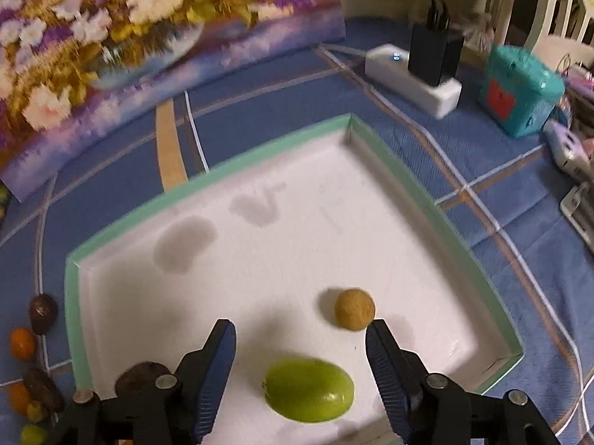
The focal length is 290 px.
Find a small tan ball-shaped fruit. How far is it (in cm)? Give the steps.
Pixel: (355, 308)
Edges: (354, 288), (354, 331)
Apparent span = 331 − 288 = 43 px
Real span ≈ 2.6 cm
Distance = focal length × real span / apparent span = 290 × 2.6 / 43 = 17.5 cm
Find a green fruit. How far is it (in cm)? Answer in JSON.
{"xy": [308, 390], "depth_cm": 13.5}
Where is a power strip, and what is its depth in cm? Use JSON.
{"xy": [411, 81], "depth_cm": 25.3}
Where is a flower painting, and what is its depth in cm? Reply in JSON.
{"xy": [120, 45], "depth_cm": 24.1}
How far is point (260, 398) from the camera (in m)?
0.169
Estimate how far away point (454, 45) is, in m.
0.193
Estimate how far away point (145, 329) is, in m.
0.198
